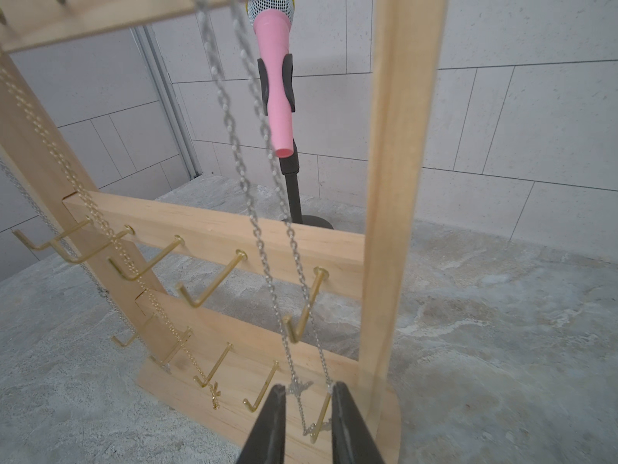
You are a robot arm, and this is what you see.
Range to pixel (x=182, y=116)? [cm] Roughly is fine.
About 67 cm.
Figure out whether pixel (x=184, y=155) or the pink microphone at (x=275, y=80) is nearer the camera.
The pink microphone at (x=275, y=80) is closer to the camera.
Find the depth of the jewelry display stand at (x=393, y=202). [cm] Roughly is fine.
Somewhere near 7 cm.
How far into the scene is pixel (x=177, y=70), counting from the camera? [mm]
606 mm from the camera.
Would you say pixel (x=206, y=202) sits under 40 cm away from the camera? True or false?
False.
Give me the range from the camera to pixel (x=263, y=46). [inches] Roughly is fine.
Estimated at 11 in.
